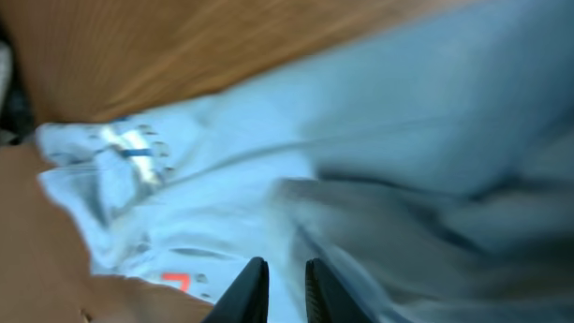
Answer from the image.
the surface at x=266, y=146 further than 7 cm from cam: yes
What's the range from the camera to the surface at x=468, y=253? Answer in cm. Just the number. 11.7
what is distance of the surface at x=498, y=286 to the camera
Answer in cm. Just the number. 11.4
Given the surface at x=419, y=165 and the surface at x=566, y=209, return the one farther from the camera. surface at x=419, y=165
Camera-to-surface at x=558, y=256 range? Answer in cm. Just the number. 10.0
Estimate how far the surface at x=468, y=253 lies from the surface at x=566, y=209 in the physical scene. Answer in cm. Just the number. 3.6
